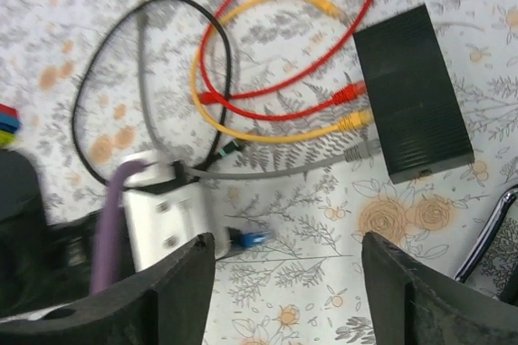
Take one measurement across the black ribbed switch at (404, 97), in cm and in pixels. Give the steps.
Physical span ≈ 6.4 cm
Endpoints: (372, 108), (450, 82)
Apparent span = √((450 − 372)² + (108 − 82)²) = 82 px
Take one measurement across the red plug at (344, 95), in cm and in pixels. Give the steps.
Physical span ≈ 3.3 cm
Endpoints: (331, 102), (365, 85)
Apparent span = √((365 − 331)² + (102 − 85)²) = 38 px
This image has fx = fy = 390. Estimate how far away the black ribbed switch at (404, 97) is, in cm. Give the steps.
Distance from the camera = focal length × physical span / apparent span = 390 × 6.4 / 82 = 30.4 cm
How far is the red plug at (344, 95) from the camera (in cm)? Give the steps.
Distance from the camera = focal length × physical span / apparent span = 390 × 3.3 / 38 = 33.9 cm
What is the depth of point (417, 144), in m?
0.310
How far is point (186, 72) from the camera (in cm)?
46.3
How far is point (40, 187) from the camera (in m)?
0.197
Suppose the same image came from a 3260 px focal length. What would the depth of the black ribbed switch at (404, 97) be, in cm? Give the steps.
Distance from the camera = focal length × physical span / apparent span = 3260 × 6.4 / 82 = 254.4 cm
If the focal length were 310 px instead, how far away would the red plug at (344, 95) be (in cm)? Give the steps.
Distance from the camera = focal length × physical span / apparent span = 310 × 3.3 / 38 = 26.9 cm
